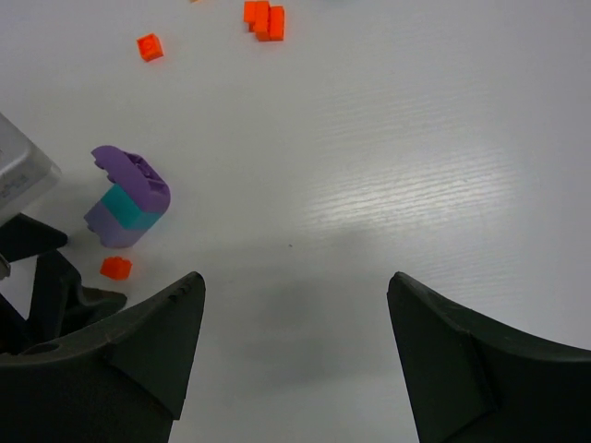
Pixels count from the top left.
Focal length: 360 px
Where would the orange stud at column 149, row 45 be in the camera's coordinate system (x right, y down, z forward)? Give x, y, z in cm. (-12.3, -14.6, 29.4)
